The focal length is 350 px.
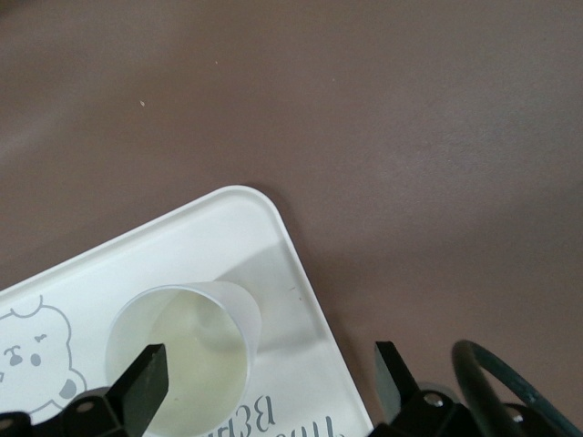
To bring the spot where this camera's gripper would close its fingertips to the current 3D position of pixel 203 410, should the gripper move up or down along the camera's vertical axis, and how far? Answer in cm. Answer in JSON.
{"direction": "down", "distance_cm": 4.8}

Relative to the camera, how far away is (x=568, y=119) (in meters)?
0.239

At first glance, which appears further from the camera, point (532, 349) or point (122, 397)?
point (532, 349)

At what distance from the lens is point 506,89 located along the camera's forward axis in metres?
0.244

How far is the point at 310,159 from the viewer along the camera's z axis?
25.6 cm

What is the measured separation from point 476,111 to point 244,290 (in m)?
0.207

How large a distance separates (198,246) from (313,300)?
93 mm

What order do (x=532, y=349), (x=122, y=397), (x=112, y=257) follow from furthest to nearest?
1. (x=112, y=257)
2. (x=532, y=349)
3. (x=122, y=397)

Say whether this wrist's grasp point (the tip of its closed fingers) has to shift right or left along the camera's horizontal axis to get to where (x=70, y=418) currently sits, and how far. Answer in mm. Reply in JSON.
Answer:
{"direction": "left", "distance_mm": 52}

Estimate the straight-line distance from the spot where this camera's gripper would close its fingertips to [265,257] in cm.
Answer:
9.7

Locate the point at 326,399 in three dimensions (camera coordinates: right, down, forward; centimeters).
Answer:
(2.3, 12.7, 24.8)

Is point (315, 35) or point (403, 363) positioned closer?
point (403, 363)

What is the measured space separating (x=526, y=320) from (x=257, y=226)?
0.645 ft

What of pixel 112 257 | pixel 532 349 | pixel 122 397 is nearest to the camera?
pixel 122 397

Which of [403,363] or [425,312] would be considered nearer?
[403,363]

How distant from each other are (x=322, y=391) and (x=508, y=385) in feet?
0.422

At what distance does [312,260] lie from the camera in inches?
10.00

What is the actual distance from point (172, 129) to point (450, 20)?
0.714 ft

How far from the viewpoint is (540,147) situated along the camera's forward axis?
24.0cm

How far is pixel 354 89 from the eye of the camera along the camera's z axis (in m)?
0.254

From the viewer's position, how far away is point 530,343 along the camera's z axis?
237 millimetres

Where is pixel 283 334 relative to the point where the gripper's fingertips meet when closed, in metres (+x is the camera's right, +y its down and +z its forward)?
(0.004, 0.022, 0.089)

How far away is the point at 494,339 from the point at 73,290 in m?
0.310

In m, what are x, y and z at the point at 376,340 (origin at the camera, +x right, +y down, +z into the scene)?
(0.058, 0.085, 0.248)

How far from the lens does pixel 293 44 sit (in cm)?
26.0

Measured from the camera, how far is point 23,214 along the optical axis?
0.277 m

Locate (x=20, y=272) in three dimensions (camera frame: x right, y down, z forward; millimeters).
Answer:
(-216, 42, 277)
